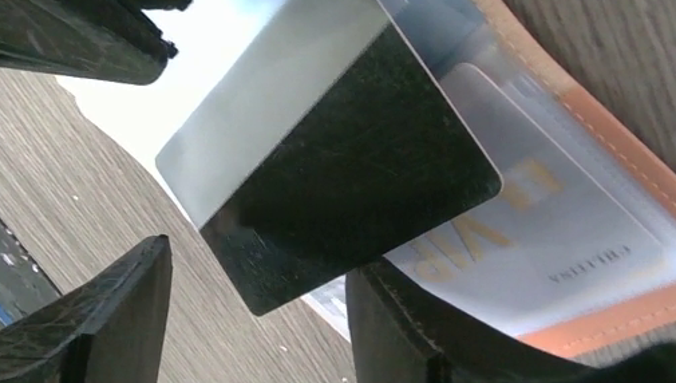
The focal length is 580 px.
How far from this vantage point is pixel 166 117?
5.94 inches

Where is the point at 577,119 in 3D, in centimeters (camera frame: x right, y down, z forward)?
(4.6, -1.4, 11.8)

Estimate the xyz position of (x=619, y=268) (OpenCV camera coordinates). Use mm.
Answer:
(59, 16, 131)

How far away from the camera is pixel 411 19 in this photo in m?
0.111

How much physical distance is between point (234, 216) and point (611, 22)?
90 millimetres

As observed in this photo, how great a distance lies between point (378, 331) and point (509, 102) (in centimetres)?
5.1

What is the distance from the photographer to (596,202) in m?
0.125

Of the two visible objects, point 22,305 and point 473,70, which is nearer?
point 473,70

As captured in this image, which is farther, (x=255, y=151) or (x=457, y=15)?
(x=255, y=151)

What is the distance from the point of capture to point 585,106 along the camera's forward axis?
4.58 inches

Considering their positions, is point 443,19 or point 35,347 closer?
point 35,347

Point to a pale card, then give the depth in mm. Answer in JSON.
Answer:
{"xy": [537, 229], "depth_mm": 131}

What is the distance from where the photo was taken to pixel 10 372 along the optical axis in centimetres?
6.0

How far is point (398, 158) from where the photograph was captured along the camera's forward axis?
118 millimetres

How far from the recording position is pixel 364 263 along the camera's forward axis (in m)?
0.130

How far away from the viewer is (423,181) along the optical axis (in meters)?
0.117

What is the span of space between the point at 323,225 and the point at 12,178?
0.480 feet

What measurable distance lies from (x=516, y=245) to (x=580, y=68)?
0.132 feet
